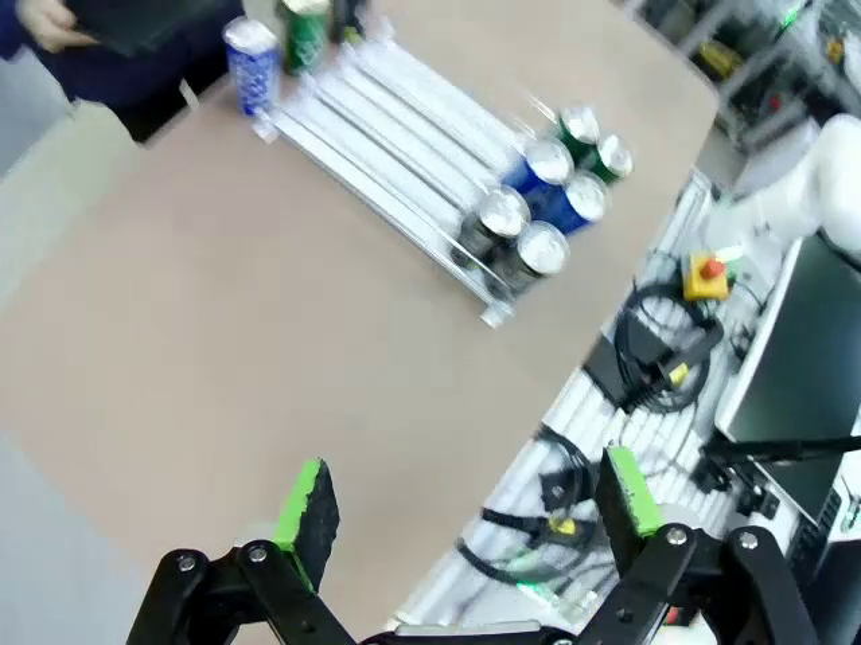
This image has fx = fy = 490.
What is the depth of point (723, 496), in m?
0.75
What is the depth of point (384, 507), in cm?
50.2
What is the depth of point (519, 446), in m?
0.55
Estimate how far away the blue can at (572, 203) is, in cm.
46.8
